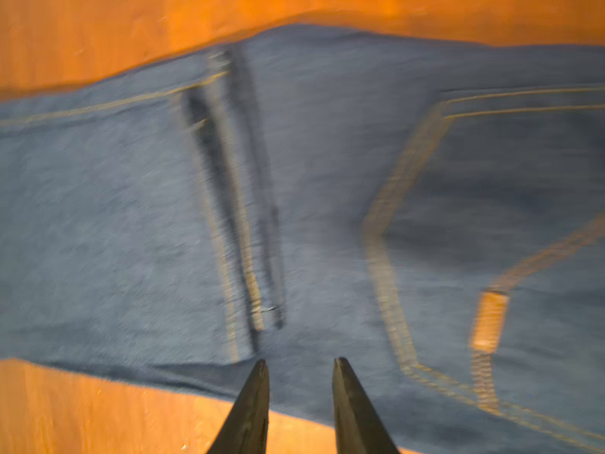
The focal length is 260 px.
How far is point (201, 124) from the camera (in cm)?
17.8
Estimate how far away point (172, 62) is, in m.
0.181
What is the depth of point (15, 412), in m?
0.275
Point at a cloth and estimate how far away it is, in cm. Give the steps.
Pixel: (466, 180)
Edge pixels: (304, 417), (331, 28)
Span in pixels = √((331 - 304)² + (417 - 28)²) = 390 px
Real span ≈ 23.2 cm
Depth = focal length × real span / span in pixels = 260 × 23.2 / 390 = 15.5 cm
